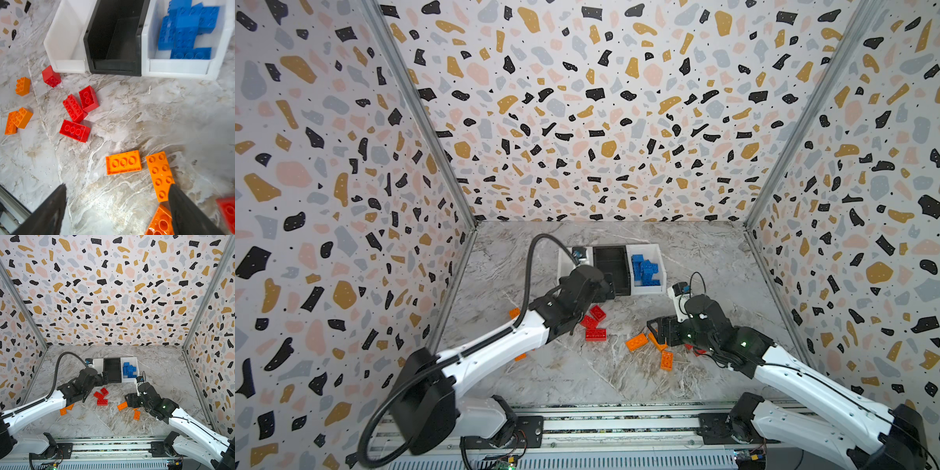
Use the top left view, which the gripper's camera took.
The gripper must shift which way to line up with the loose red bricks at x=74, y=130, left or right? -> left
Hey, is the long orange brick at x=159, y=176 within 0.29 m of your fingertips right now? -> yes
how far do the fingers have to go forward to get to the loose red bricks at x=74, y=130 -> approx. 0.180 m
